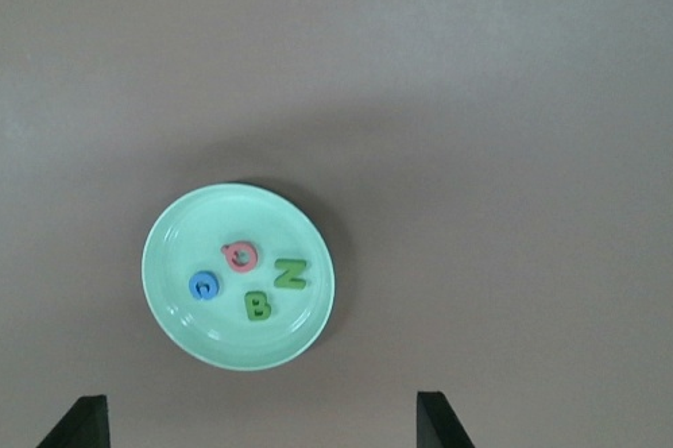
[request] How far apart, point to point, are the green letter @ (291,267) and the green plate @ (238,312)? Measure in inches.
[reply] Looks like 3.2in.
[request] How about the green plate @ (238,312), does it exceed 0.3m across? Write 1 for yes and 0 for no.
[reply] 0
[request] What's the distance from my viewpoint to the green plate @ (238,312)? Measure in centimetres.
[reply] The depth is 55.6cm.
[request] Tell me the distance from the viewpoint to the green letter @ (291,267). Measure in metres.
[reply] Its depth is about 0.530m.
